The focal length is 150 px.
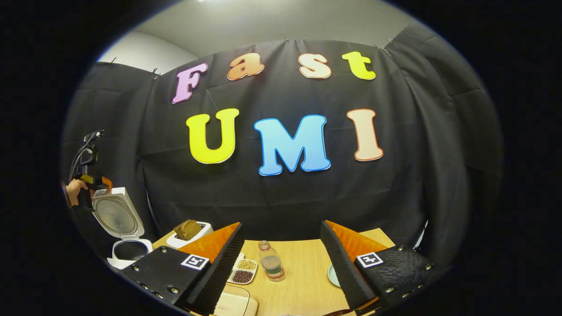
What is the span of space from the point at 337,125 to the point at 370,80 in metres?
0.43

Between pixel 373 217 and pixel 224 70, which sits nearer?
pixel 373 217

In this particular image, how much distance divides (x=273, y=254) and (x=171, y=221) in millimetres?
808

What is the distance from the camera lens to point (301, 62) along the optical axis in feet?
2.27

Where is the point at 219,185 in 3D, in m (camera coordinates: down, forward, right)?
(0.153, 0.687, -0.304)

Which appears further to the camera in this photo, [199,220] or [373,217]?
[199,220]

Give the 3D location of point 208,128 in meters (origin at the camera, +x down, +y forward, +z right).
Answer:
(-0.175, 0.701, -0.376)

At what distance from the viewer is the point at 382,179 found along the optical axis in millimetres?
608

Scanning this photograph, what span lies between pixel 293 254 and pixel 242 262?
0.645ft

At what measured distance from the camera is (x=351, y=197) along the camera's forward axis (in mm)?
623

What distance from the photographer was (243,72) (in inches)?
27.70

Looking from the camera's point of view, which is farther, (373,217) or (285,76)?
(285,76)

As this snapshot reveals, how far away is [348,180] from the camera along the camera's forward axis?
2.067ft

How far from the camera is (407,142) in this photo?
0.58m

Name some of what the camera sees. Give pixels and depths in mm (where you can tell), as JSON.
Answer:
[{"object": "rice cooker", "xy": [122, 232]}, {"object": "small bottle", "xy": [271, 261], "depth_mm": 301}, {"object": "dark slim handle", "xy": [336, 313]}]

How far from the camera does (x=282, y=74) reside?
2.265ft

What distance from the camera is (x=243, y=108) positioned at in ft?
2.27

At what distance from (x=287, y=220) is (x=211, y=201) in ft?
1.31
